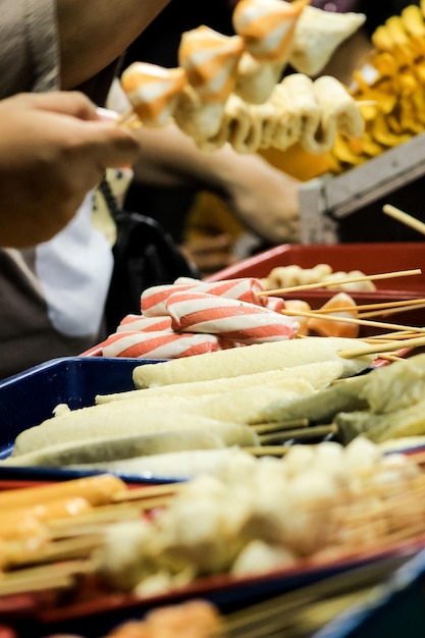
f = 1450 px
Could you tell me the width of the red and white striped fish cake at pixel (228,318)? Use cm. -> 2.7
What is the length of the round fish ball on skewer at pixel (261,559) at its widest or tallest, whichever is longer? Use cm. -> 2.9
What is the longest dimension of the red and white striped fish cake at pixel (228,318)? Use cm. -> 8.9
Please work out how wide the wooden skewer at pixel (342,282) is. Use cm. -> 0.3
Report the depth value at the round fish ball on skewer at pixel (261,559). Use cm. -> 67.0
